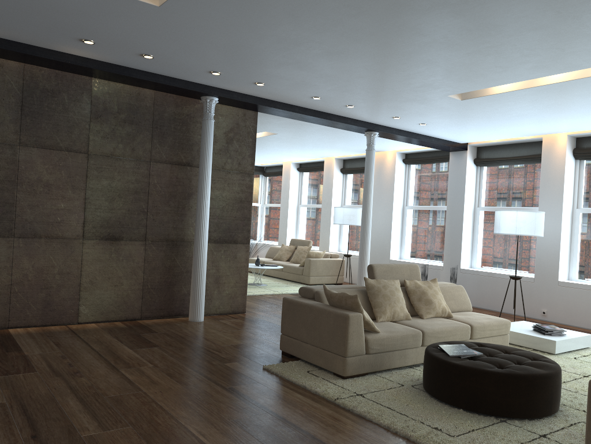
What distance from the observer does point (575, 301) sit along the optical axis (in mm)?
7928

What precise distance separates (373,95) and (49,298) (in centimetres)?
454

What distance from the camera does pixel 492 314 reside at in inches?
339

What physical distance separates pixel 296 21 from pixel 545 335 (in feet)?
15.2

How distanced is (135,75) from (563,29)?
436 centimetres

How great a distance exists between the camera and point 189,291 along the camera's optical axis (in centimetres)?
684

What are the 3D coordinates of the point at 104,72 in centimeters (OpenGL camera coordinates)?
(-214, 167, -573)

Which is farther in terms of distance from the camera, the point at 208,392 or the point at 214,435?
the point at 208,392

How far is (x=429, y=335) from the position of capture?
5.04 meters

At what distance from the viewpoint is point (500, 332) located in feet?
18.9

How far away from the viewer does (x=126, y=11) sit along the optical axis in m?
4.21

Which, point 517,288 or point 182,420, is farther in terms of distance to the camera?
point 517,288

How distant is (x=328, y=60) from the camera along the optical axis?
17.0 ft

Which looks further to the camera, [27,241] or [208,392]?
[27,241]

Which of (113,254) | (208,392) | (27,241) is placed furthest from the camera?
(113,254)

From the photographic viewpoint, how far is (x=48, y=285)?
19.0 feet

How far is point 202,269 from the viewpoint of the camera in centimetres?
660

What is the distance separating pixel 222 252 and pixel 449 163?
5.15 m

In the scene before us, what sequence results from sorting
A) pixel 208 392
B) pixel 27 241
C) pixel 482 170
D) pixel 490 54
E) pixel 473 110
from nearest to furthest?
pixel 208 392, pixel 490 54, pixel 27 241, pixel 473 110, pixel 482 170

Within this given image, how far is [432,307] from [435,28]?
9.54ft

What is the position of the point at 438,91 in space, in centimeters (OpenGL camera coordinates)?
(170, 154, -606)

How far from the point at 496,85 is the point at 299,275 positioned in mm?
6513

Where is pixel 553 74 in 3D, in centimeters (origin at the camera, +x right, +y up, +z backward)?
(260, 149, -517)
